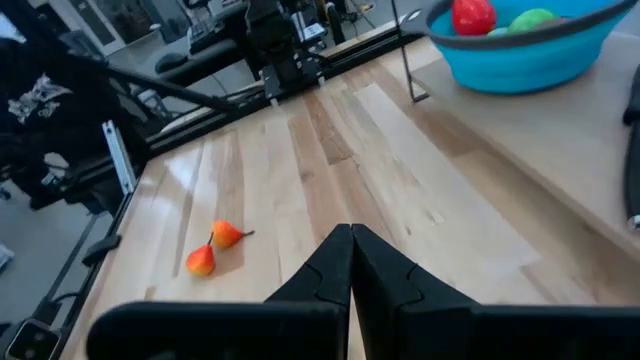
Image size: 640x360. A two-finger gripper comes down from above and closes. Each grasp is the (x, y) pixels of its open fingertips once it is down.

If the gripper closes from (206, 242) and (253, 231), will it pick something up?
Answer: Yes

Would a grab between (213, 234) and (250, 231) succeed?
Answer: Yes

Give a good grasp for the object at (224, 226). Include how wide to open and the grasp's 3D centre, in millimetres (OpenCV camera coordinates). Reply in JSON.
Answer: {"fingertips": [[209, 238], [250, 236]], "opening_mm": 63, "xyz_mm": [-114, 69, 405]}

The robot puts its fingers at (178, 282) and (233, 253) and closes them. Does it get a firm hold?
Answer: Yes

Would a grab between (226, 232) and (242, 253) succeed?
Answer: No

